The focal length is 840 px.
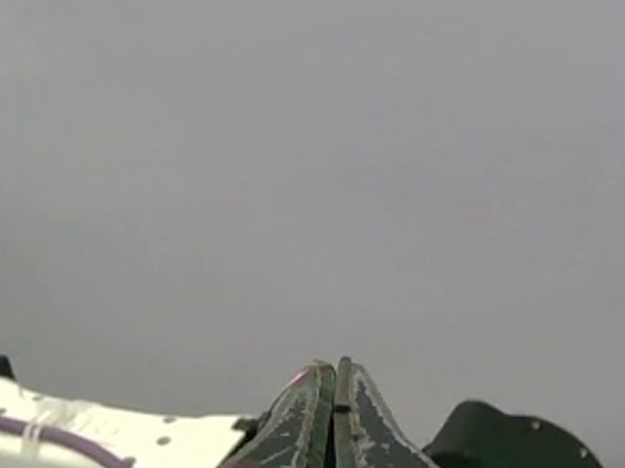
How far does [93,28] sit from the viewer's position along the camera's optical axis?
706 millimetres

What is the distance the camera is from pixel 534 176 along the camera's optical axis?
2.685ft

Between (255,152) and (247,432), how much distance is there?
402 millimetres

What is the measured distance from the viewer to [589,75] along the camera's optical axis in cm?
78.9

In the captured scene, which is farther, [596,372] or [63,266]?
[596,372]

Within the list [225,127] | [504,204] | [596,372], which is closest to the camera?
[225,127]

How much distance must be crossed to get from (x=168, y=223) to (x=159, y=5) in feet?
0.630

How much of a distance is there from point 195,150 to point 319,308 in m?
0.202

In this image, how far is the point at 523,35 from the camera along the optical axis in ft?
2.507

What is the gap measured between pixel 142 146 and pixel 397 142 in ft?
0.757

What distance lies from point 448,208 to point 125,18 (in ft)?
1.126

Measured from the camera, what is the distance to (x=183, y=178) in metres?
0.763

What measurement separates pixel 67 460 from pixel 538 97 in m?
0.559

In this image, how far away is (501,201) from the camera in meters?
0.824

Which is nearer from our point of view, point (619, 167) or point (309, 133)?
point (309, 133)

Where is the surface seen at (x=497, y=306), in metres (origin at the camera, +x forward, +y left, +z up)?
(0.867, -0.194, -0.076)

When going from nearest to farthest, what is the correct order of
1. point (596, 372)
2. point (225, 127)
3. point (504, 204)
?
1. point (225, 127)
2. point (504, 204)
3. point (596, 372)

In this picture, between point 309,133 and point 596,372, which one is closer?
point 309,133

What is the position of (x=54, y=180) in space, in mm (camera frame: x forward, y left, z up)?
(747, 224, 46)

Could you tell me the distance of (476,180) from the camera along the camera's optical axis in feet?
2.662

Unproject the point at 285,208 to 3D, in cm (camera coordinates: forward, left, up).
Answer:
(78.9, 2.4, 2.3)

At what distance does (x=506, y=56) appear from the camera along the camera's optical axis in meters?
0.769

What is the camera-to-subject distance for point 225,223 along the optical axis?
2.574 feet
